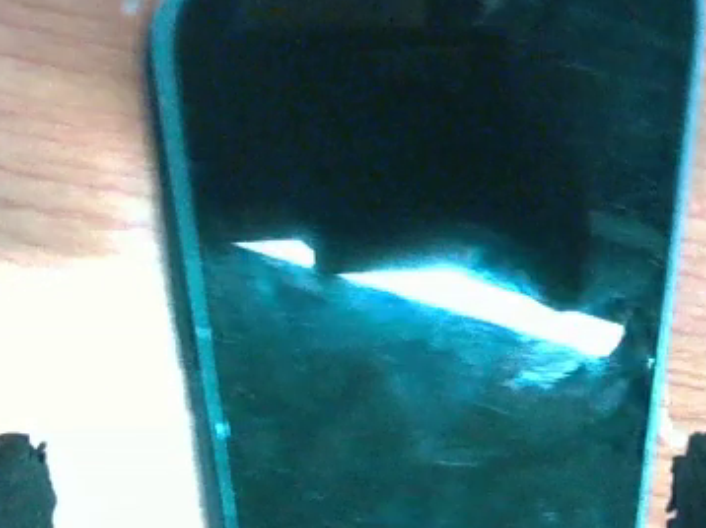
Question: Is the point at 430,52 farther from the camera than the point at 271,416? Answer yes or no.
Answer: No.

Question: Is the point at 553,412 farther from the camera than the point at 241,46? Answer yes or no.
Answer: Yes.

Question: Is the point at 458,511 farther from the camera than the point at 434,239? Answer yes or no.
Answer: Yes.

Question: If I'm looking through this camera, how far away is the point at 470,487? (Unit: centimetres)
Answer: Roughly 13 cm.

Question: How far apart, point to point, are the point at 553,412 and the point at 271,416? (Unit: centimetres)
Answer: Roughly 5 cm.

